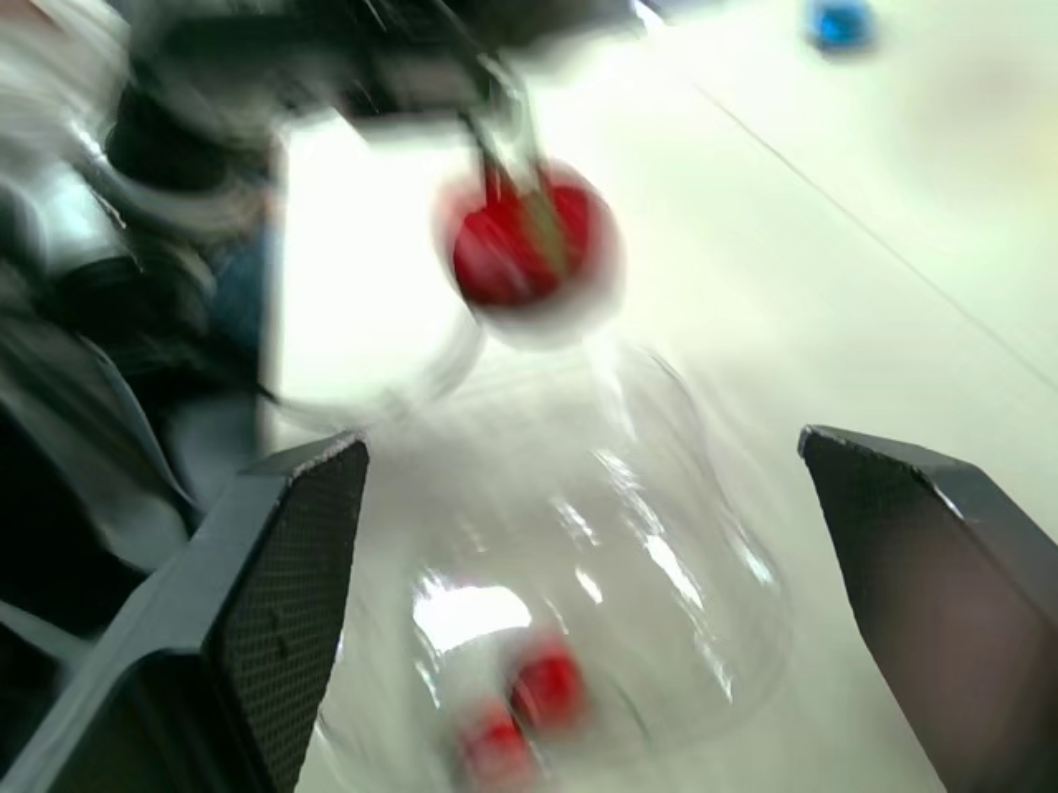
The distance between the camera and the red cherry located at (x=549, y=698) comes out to 0.237 metres.
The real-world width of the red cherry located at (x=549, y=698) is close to 0.027 metres.
